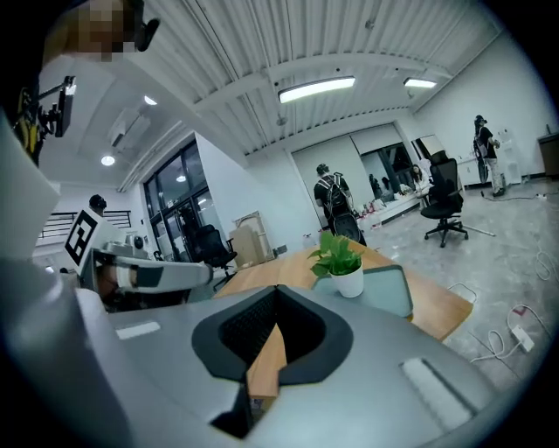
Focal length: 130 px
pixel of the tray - x=389, y=294
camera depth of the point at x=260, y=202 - 11.0 feet
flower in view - Yes
